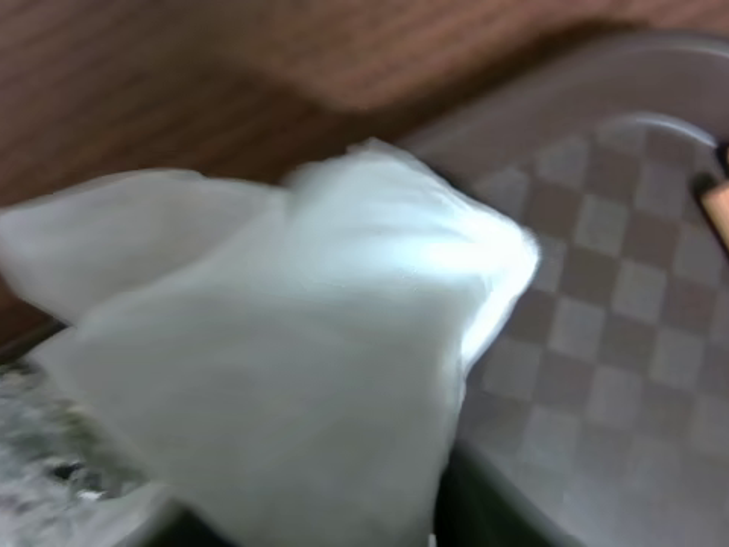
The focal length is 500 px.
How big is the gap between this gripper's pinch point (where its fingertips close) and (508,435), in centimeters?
4.0

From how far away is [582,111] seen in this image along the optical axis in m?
0.118

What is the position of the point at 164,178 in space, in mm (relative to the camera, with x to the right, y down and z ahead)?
(-45, -21, 109)

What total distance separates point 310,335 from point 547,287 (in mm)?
58

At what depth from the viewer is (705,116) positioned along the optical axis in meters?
0.121

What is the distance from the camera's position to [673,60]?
0.120 m

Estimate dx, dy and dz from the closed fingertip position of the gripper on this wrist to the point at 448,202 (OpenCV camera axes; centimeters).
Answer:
(2.2, -4.9, 0.8)

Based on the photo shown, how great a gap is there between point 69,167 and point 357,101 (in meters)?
0.068

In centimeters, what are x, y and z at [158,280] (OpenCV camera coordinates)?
(-4.1, 0.1, 9.7)

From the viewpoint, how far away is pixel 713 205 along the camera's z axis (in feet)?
0.391

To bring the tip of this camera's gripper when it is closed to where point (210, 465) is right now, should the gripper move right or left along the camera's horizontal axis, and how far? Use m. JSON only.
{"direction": "left", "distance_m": 0.021}

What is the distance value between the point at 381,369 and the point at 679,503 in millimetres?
81

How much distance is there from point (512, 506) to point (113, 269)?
3.32 inches

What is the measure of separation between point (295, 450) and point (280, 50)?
3.55 inches

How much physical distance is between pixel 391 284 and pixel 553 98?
0.062m

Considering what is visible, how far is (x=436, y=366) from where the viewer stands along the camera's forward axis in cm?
9.2

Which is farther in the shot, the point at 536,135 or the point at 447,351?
the point at 536,135

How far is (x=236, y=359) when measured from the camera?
0.293 ft

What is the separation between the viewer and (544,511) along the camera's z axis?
11.1 cm

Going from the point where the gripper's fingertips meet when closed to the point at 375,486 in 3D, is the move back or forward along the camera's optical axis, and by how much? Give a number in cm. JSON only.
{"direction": "back", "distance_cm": 2.0}

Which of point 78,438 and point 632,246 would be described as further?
point 632,246

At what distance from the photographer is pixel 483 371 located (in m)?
0.112

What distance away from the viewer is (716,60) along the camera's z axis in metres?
0.120

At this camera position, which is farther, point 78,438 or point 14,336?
point 14,336

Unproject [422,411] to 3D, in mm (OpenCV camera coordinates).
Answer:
(10, 24, 86)
